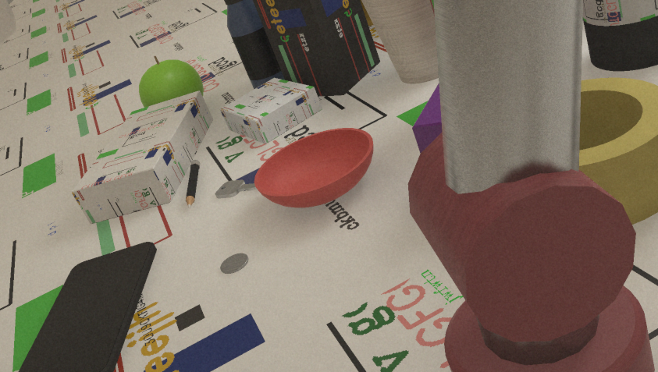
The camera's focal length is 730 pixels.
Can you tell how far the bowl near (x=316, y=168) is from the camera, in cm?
61.7 centimeters.
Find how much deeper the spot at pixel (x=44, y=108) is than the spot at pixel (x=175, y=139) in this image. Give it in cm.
42.5 centimeters.
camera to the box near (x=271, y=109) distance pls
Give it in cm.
71.3 centimeters.
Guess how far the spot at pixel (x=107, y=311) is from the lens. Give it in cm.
52.9 centimeters.
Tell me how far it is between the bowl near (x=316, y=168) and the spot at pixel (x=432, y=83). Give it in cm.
16.1 centimeters.
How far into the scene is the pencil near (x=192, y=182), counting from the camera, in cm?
67.4 centimeters.
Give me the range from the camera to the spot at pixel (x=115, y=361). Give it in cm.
48.1 centimeters.
